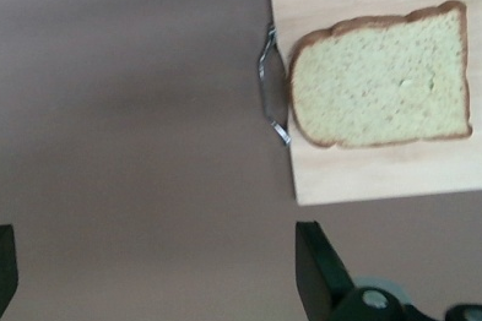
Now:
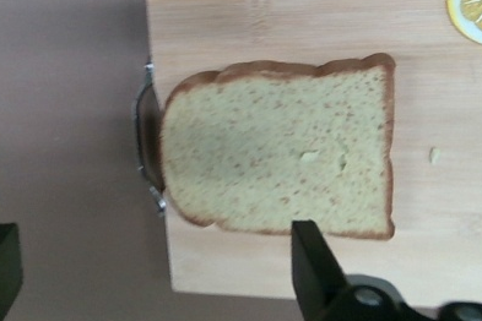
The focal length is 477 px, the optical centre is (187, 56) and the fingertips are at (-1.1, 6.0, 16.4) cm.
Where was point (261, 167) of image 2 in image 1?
[370, 95]
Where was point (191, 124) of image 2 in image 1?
[316, 70]
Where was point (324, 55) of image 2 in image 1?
[409, 7]
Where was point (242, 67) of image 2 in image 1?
[350, 23]
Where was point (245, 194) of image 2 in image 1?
[359, 117]
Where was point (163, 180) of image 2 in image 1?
[291, 118]
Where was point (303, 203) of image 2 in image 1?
[403, 119]
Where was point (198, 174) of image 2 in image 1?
[322, 107]
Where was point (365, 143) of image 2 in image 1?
[447, 67]
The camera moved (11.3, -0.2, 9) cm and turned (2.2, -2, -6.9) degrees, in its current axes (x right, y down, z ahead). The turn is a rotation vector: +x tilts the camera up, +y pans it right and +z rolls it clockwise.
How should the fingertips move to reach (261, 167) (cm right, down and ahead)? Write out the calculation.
Match in image 1: (370, 95)
Lens distortion: small
Corrected for the turn = (370, 95) rotated by (-2.2, 2, 6.9) degrees = (383, 137)
Shift in x = 383 - 261 = 122 px
Pixels from centre = 383 - 187 = 196 px
Depth = (focal length · move right - pixels from centre · move ahead) / shift = (477 · 11.3 - 196 · 9) / 122 = (5390.1 - 1764) / 122 = 3626.1 / 122 = 29.7 cm
Right of the camera = (x - centre x) · depth / focal length = (261 - 187) · 29.7 / 477 = 4.6 cm
Down from the camera = (y - centre y) · depth / focal length = (167 - 56) · 29.7 / 477 = 6.9 cm
Offset = (right, down, depth) - fingertips = (4.6, 6.9, 29.7) - (-1.1, 6.0, 16.4) = (5.7, 0.9, 13.3) cm
Between the fingers? no
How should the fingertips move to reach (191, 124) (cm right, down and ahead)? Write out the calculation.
Match in image 1: (316, 70)
Lens distortion: small
Corrected for the turn = (316, 70) rotated by (-2.2, 2, 6.9) degrees = (331, 105)
Shift in x = 331 - 191 = 140 px
Pixels from centre = 331 - 187 = 144 px
Depth = (focal length · move right - pixels from centre · move ahead) / shift = (477 · 11.3 - 144 · 9) / 140 = (5390.1 - 1296) / 140 = 4094.1 / 140 = 29.2 cm
Right of the camera = (x - centre x) · depth / focal length = (191 - 187) · 29.2 / 477 = 0.2 cm
Down from the camera = (y - centre y) · depth / focal length = (124 - 56) · 29.2 / 477 = 4.2 cm
Offset = (right, down, depth) - fingertips = (0.2, 4.2, 29.2) - (-1.1, 6.0, 16.4) = (1.3, -1.8, 12.8) cm
Between the fingers? no
